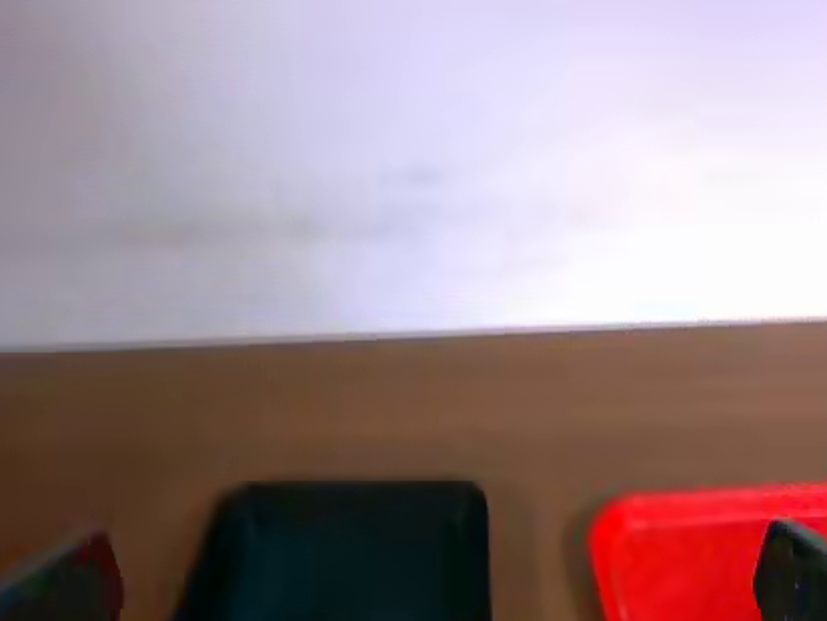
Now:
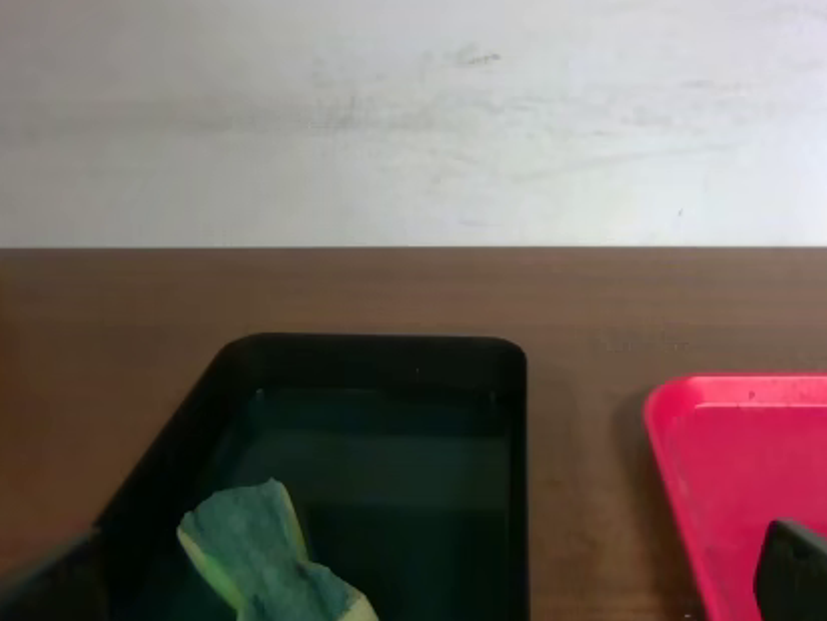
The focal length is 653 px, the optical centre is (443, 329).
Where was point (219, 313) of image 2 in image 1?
[203, 427]
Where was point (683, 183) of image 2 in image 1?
[625, 274]
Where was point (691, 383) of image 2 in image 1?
[629, 506]
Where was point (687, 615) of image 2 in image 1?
out of view
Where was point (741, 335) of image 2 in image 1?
[676, 436]
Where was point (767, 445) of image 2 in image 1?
[693, 564]
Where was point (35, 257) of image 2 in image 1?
[14, 358]
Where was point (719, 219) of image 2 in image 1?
[658, 302]
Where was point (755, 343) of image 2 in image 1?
[688, 444]
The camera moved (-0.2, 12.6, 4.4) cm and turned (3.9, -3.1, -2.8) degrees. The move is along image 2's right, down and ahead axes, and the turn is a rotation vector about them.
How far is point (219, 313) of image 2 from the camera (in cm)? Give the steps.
In image 1: (203, 427)
Lens distortion: small
Corrected for the turn = (203, 427) rotated by (-3.9, 3.1, 2.8) degrees = (234, 460)
Shift in y = 460 − 313 = 147 px
Pixels from centre = 460 − 329 = 131 px
Depth = (focal length × move down − pixels from centre × move ahead) ÷ shift = (653 × 12.6 − 131 × 4.4) ÷ 147 = (8227.8 − 576.4) ÷ 147 = 7651.4 ÷ 147 = 52.1 cm
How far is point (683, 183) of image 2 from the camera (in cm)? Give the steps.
In image 1: (625, 274)
Lens distortion: small
Corrected for the turn = (625, 274) rotated by (-3.9, 3.1, 2.8) degrees = (665, 328)
Shift in y = 328 − 183 = 145 px
Pixels from centre = 328 − 329 = -1 px
Depth = (focal length × move down − pixels from centre × move ahead) ÷ shift = (653 × 12.6 − (-1) × 4.4) ÷ 145 = (8227.8 − (-4.4)) ÷ 145 = 8232.2 ÷ 145 = 56.8 cm
